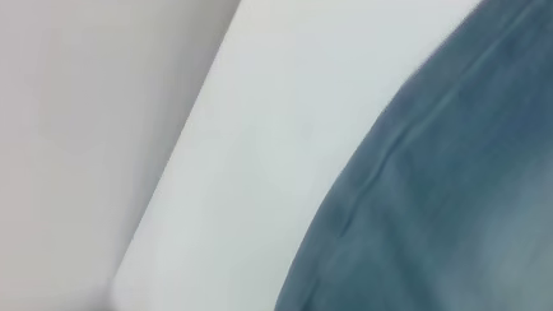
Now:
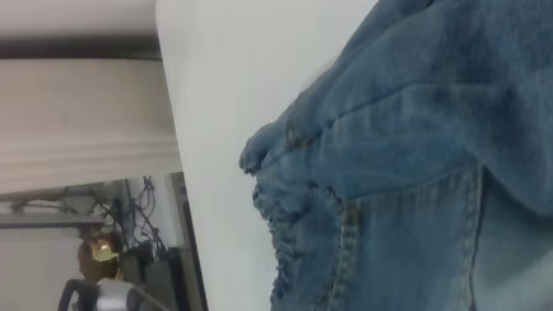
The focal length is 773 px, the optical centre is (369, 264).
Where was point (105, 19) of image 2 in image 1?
out of view
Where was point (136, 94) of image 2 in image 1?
out of view
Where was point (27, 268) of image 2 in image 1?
out of view
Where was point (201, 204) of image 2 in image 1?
out of view
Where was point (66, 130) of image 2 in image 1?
out of view
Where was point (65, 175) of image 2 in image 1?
out of view
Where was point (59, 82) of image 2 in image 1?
out of view
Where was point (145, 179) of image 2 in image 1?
out of view
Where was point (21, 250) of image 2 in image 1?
out of view
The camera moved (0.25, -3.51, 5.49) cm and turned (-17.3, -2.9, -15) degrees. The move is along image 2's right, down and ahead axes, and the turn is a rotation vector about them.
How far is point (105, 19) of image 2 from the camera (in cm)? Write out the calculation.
In image 1: out of view, so can't triangulate
Depth ~ 80.6 cm
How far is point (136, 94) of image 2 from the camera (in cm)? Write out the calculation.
In image 1: out of view, so can't triangulate
Depth ~ 87.0 cm
